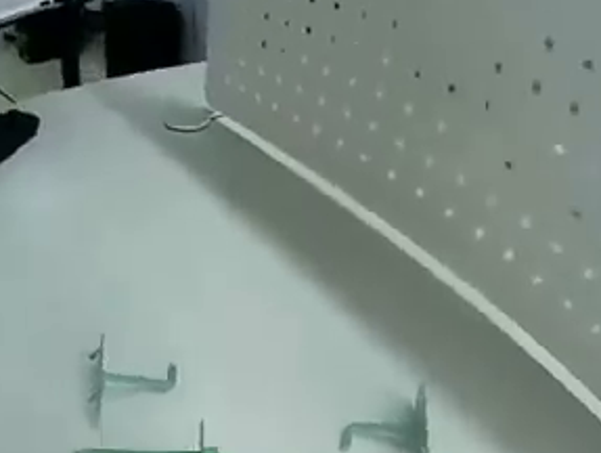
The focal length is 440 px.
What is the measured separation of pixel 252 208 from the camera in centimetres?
34.1

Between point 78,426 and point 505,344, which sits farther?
point 505,344

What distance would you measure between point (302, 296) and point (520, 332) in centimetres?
15.5

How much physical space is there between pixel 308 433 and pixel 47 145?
0.357m

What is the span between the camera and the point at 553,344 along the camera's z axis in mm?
254

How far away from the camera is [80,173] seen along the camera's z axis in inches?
13.69

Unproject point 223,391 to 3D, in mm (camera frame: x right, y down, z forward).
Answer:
(-37, 84, 212)

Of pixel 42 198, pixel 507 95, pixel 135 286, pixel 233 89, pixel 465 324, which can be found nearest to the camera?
pixel 507 95

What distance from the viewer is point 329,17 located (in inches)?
12.08

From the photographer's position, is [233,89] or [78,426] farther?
[233,89]

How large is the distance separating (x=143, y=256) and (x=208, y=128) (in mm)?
204

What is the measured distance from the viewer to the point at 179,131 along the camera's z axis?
0.431m

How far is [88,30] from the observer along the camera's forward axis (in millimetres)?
3365

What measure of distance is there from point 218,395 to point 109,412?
56mm

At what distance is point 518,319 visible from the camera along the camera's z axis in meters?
0.273

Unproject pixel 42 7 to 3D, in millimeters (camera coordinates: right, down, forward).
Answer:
(-341, -322, 493)

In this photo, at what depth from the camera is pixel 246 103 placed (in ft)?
1.363

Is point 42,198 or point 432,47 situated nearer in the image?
point 432,47

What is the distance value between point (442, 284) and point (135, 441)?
0.227 meters

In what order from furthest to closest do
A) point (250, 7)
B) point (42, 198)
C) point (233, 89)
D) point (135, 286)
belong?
point (233, 89), point (250, 7), point (42, 198), point (135, 286)

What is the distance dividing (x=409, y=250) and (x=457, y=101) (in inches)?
4.63

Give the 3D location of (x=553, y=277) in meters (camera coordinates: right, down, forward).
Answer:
(0.162, 0.028, 0.245)

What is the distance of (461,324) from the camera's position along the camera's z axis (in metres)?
0.279
